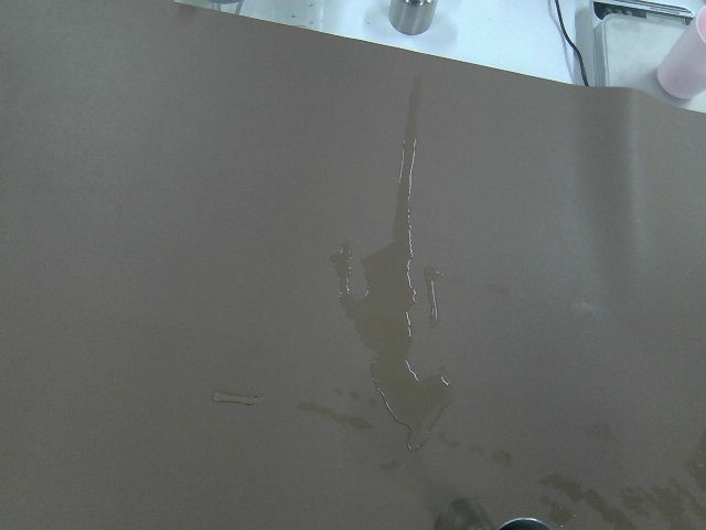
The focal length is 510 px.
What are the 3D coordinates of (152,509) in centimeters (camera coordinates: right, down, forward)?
(-14.4, 17.4, 36.8)

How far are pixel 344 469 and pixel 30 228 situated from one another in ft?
1.065

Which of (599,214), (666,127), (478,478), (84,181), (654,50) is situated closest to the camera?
(478,478)

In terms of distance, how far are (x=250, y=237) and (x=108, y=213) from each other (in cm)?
12.2

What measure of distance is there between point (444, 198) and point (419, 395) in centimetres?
17.8

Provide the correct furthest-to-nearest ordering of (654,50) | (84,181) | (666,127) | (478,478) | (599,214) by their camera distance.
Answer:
(654,50) > (666,127) > (599,214) > (84,181) > (478,478)

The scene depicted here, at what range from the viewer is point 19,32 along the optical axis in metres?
0.488

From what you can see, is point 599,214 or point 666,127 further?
point 666,127

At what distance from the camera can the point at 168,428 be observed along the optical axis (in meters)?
0.386

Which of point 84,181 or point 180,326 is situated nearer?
point 180,326

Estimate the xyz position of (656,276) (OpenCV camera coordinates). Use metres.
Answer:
(0.272, 0.008, 0.460)

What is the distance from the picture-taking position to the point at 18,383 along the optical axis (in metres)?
0.388

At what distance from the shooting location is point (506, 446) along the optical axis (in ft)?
1.320

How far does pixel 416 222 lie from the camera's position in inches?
18.03

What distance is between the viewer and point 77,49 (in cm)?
48.7

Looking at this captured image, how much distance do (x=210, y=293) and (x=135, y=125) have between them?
0.176 metres

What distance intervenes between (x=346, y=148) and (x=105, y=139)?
0.711ft

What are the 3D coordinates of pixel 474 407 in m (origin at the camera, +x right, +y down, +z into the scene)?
(0.097, 0.112, 0.410)

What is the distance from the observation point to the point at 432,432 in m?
0.402

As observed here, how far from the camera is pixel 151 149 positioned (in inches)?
18.10

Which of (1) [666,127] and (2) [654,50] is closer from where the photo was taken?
(1) [666,127]

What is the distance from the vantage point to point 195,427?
0.388 m

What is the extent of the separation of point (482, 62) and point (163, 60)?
382 mm
